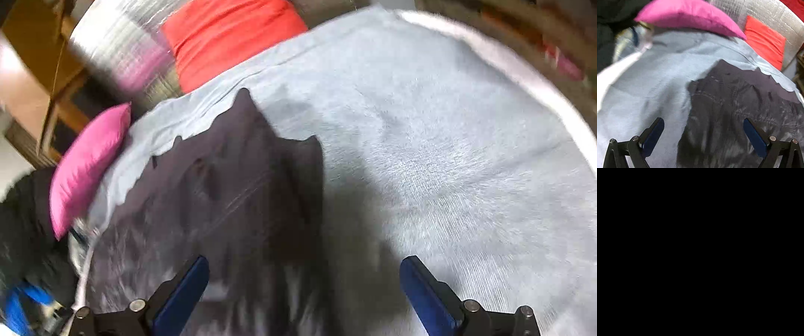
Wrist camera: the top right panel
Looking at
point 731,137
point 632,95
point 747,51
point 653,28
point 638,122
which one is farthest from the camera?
point 747,51

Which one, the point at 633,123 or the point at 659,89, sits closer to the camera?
the point at 633,123

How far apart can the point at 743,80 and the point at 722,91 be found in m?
0.09

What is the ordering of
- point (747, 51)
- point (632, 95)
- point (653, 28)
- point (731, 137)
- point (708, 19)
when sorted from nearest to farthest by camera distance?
point (731, 137) < point (632, 95) < point (708, 19) < point (653, 28) < point (747, 51)

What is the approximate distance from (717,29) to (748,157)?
36.9cm

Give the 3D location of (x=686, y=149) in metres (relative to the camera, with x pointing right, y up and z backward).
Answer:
(-0.019, -0.082, -0.096)

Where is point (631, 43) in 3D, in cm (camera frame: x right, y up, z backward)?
(-26.5, 16.3, -26.7)

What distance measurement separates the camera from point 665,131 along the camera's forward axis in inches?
5.52

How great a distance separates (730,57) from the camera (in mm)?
344

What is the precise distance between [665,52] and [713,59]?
0.564 feet

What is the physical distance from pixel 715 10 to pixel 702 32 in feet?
0.34

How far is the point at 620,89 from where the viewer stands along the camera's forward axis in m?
0.18

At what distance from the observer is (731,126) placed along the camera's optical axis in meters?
0.13

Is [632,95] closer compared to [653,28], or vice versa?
[632,95]

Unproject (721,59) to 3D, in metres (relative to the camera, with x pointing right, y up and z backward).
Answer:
(0.070, 0.082, -0.308)

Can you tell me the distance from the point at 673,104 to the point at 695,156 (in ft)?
0.37

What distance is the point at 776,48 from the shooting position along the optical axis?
0.52 metres

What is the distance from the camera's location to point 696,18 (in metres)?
0.24

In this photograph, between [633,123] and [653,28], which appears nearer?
[633,123]

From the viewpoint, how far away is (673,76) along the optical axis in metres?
0.23

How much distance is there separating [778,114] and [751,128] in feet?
0.52

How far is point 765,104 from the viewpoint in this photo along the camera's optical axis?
0.18m

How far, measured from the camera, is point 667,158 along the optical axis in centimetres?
11.0
